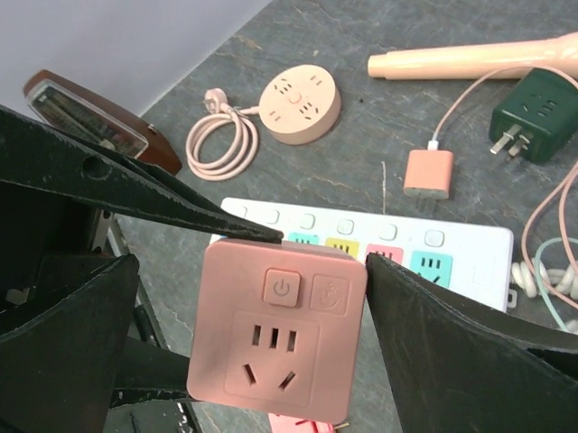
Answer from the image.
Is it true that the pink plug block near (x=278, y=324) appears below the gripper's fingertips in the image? Yes.
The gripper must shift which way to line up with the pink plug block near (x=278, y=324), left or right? That's right.
